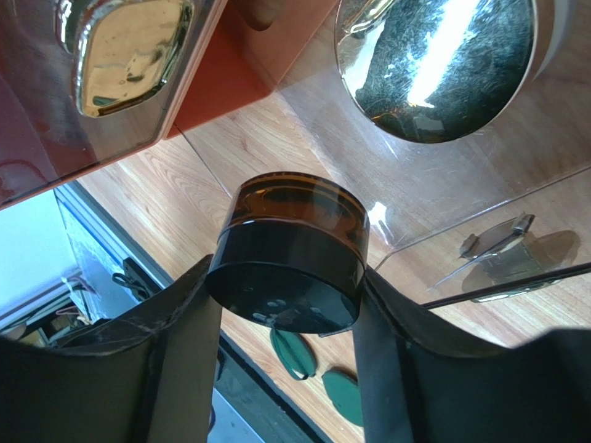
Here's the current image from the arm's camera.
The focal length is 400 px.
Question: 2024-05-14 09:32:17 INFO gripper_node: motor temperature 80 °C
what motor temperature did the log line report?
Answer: 80 °C

Question: Are the camera and the surface at column 365, row 63 separated by more than 200 millimeters? (yes/no)
Answer: no

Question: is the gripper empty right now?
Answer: no, it's holding something between its fingers.

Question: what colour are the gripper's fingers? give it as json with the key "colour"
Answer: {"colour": "black"}

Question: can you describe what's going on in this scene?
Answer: a black two-fingered gripper is holding a small dark amber and black round container above a light wood-look surface. around it are a shiny round gold-toned top, clear plastic, a reddish-brown box-like object and a couple of dark green oval pieces. off to the left, past the edge of the surface, there's a bluish area with some cables.

Question: Tell me which of the surface at column 267, row 141 and the surface at column 380, row 80 is more distant from the lens.
Answer: I'd go with the surface at column 267, row 141.

